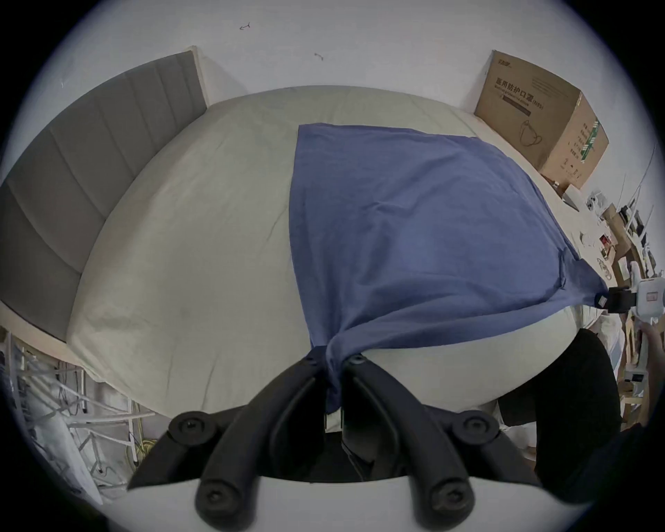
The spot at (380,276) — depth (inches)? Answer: Approx. 7.8 in
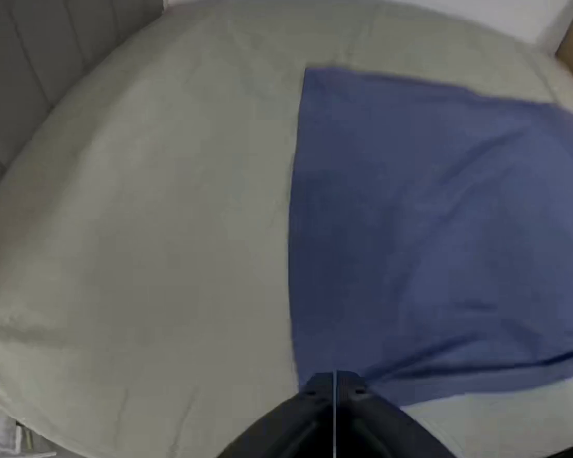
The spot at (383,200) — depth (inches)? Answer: Approx. 11.5 in
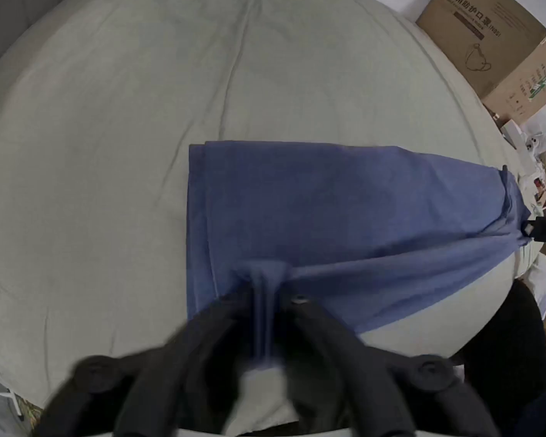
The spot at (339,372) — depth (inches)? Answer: Approx. 2.0 in
